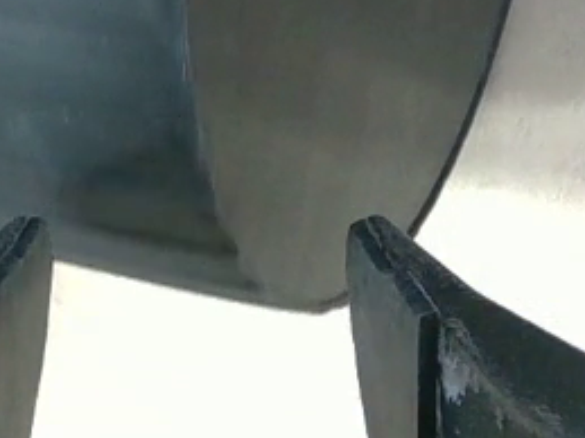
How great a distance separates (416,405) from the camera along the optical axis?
10.5cm

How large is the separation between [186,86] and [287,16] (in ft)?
0.073

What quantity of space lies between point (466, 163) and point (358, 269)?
143 millimetres

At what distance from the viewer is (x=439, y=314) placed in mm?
104

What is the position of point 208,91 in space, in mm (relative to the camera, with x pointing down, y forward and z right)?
(-17, 125, -11)

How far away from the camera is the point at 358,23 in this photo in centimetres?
15.8

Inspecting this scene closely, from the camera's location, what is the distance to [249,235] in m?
0.146

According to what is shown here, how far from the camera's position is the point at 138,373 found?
0.337 m

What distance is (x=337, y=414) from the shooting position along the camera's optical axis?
0.302 meters

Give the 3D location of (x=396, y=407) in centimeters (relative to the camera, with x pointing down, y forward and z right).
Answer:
(2.1, 11.6, 1.2)

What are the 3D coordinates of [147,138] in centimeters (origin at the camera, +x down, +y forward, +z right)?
(-1.1, 12.9, -1.9)

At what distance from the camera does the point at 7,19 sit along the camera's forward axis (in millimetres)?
122

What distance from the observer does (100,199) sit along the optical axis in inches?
5.50

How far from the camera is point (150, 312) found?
33.4 centimetres
